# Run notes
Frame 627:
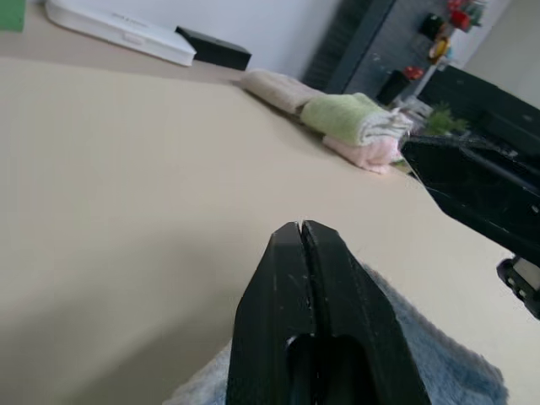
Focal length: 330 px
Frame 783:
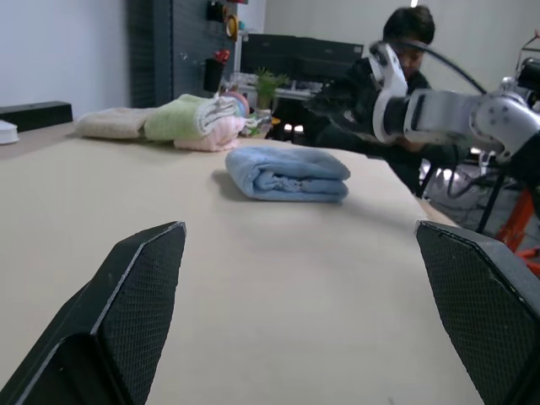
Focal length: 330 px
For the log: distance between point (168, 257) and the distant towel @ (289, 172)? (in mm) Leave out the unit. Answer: 351
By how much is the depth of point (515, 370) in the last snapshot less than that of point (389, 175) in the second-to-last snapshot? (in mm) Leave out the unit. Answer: 497
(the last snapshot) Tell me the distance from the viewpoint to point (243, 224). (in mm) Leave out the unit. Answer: 349
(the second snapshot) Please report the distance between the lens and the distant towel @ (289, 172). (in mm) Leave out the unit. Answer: 430
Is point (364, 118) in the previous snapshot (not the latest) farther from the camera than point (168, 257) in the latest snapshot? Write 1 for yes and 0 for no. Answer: 1
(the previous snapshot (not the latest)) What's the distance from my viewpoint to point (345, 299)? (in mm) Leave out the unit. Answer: 64
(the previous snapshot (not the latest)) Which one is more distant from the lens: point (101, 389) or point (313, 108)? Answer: point (313, 108)
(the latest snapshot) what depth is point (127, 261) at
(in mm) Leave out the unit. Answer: 70
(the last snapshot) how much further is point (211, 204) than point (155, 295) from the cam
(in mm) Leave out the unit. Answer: 314
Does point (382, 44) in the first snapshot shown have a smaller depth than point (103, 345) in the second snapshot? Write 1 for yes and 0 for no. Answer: 0
